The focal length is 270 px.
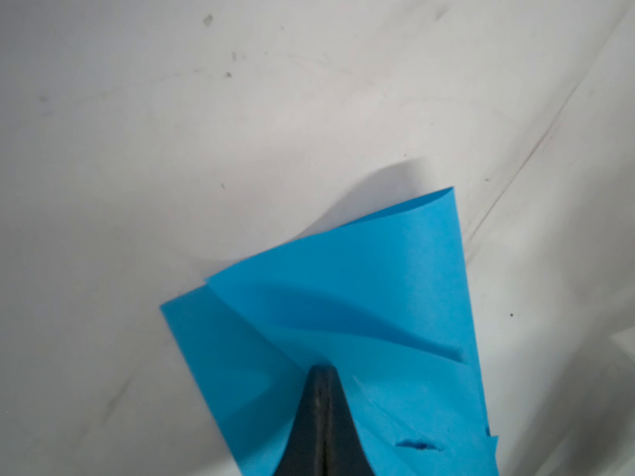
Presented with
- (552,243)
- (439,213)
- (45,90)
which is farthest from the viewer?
(552,243)

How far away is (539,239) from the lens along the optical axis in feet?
0.389

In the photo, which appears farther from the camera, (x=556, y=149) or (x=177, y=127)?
(x=556, y=149)

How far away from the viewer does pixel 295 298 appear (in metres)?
0.089

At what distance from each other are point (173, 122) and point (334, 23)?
0.057m

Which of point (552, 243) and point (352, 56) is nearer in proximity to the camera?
point (352, 56)

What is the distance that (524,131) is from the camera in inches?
4.28

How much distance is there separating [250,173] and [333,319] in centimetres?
5.4

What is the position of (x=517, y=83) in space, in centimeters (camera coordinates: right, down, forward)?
(8.1, -5.9, 10.5)

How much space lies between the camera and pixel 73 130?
69 mm

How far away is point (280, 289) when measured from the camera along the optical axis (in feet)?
0.286

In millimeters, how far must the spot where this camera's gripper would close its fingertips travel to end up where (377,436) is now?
35

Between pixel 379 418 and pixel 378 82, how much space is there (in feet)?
0.381

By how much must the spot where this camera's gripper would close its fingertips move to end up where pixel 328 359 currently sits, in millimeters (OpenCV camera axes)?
(3, -8, 0)

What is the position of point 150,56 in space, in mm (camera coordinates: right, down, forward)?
(-45, -46, 71)

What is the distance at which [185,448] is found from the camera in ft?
0.292

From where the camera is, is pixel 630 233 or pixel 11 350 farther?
pixel 630 233

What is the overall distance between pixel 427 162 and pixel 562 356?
0.124 meters

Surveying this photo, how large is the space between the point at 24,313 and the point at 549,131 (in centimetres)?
19.3

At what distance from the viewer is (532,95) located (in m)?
0.108

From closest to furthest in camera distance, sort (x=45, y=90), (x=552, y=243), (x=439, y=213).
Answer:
(x=45, y=90), (x=439, y=213), (x=552, y=243)

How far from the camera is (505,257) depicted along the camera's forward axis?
11.5 cm

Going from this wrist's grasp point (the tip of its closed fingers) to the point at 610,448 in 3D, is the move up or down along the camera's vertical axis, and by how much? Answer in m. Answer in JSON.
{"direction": "down", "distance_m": 0.070}

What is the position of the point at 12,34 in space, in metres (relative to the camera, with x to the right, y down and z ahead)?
(-0.073, -0.046, 0.064)

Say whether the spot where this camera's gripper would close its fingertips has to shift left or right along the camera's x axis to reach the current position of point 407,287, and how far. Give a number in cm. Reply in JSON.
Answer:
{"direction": "right", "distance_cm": 3.2}

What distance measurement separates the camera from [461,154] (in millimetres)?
101

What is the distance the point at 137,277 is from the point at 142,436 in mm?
47
